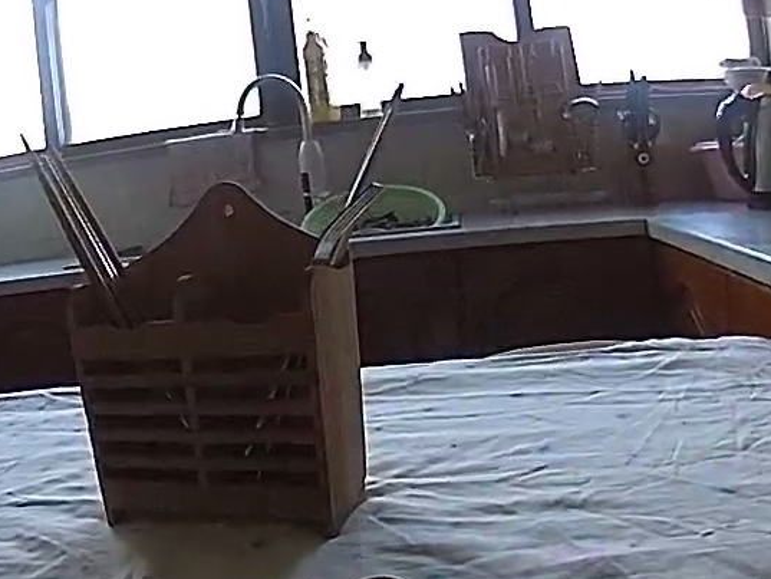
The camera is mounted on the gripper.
Is the wooden slatted utensil holder seen at x=224, y=407 over 37 centimetres across? (Y/N) Answer: N
Which way should someone move the wooden slatted utensil holder seen at x=224, y=407 so it appears centred left-to-right in the photo, with the camera unchanged? Answer: right
